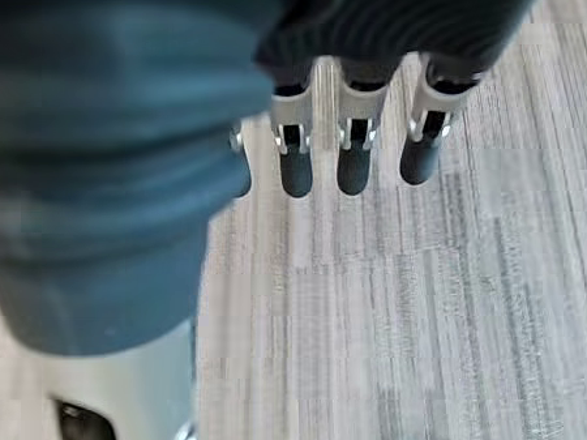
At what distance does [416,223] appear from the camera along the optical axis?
2.183 feet

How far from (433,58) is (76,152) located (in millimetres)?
73

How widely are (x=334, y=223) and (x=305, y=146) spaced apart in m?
0.549

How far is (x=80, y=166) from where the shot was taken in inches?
1.69

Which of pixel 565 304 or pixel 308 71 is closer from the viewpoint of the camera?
pixel 308 71

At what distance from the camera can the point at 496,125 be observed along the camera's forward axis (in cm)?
67.9

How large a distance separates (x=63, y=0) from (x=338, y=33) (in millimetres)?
37

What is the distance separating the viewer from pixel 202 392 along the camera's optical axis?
70.1 cm

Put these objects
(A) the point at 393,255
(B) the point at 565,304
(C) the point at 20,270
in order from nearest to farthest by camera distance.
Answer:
(C) the point at 20,270 → (B) the point at 565,304 → (A) the point at 393,255

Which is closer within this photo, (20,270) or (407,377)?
(20,270)

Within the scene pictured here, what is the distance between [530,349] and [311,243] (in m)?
0.354

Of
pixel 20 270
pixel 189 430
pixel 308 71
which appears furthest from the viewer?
pixel 308 71

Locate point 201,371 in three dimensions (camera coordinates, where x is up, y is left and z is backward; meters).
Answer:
(-0.273, 0.166, -0.716)

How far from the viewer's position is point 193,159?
52 mm

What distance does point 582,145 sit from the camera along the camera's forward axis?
626 millimetres

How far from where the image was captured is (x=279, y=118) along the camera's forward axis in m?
0.128

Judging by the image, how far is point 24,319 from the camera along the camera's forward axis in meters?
0.046

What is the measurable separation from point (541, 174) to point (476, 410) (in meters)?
0.346

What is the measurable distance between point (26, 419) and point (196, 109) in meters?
1.086

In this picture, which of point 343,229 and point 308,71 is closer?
point 308,71

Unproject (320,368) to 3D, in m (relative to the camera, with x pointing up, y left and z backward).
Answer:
(-0.237, -0.043, -0.639)

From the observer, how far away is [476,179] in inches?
25.94

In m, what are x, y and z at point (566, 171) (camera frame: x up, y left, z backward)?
(0.064, -0.382, -0.620)
